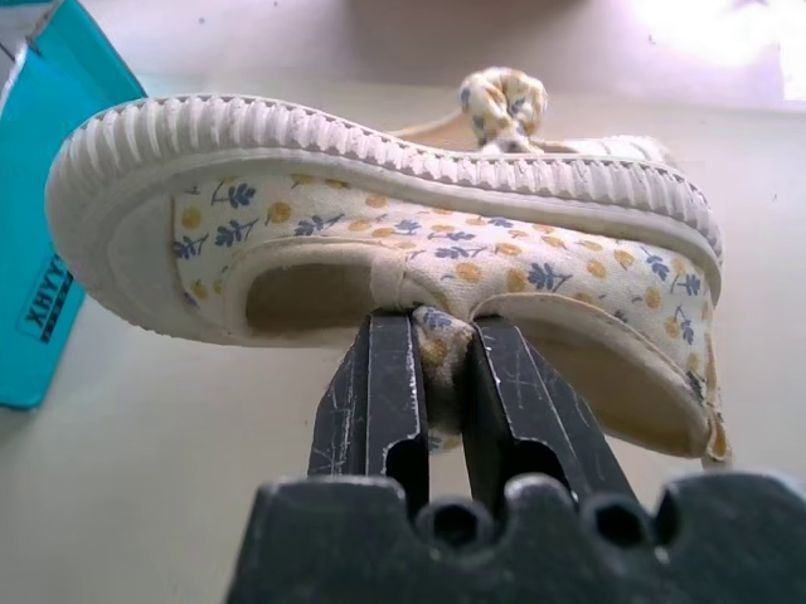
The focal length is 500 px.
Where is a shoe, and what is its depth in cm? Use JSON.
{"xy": [249, 220], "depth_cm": 11.8}
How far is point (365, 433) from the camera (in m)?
0.064
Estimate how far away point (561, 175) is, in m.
0.122
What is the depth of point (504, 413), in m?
0.066
